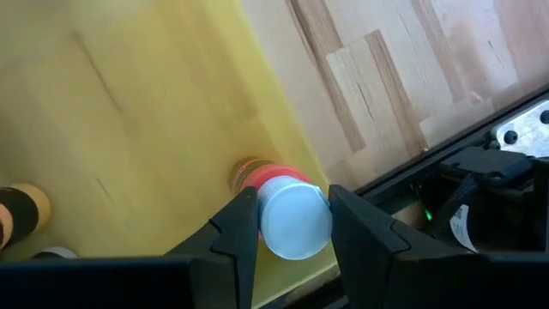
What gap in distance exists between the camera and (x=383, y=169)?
8.07 inches

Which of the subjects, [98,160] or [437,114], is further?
[437,114]

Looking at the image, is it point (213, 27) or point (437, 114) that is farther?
point (437, 114)

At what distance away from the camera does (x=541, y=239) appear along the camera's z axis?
0.409 feet

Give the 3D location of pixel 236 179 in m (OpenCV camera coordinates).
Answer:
(-0.022, 0.017, 0.169)

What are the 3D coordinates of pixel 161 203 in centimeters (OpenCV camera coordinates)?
(-7.4, 3.5, 18.7)

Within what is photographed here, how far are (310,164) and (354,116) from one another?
1.81 inches

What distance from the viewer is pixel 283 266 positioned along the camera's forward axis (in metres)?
0.153

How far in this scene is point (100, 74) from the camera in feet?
0.563

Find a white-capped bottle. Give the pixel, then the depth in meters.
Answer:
(294, 217), 0.096 meters

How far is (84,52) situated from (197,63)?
68 mm

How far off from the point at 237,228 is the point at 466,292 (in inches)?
1.90

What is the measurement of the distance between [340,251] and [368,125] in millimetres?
126

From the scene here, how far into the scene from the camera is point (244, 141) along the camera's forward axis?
0.620 feet

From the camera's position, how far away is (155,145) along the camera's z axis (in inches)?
7.14

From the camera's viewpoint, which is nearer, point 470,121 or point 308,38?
point 308,38

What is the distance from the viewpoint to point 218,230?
0.229 ft

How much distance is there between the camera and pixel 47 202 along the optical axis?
0.578 feet
